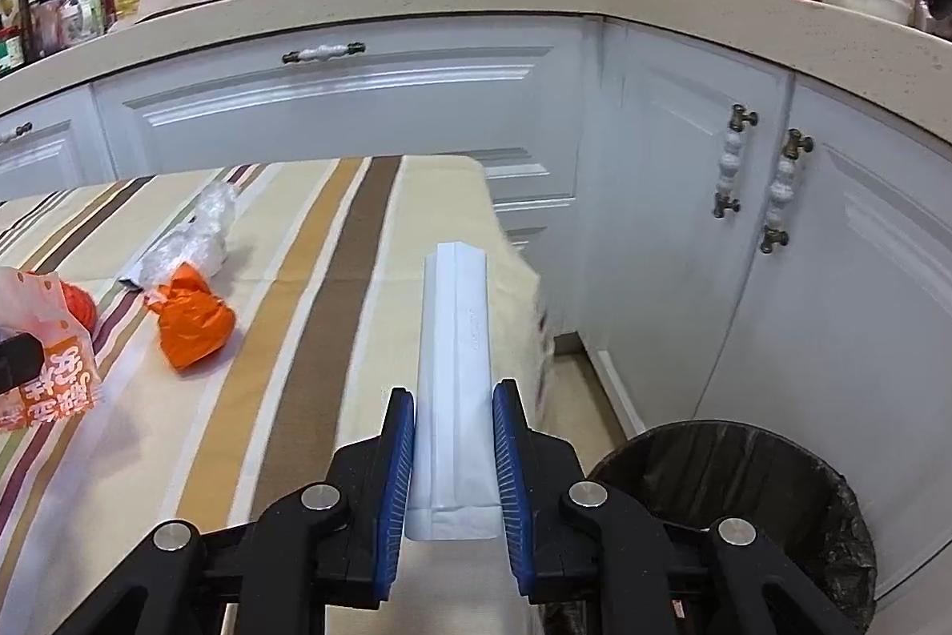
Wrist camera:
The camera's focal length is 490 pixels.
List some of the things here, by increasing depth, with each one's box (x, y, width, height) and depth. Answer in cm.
1. orange crumpled wrapper: [147, 263, 89, 107]; 20.6 cm
2. red ball: [60, 279, 37, 57]; 22.2 cm
3. clear crumpled plastic bag: [138, 183, 99, 109]; 25.7 cm

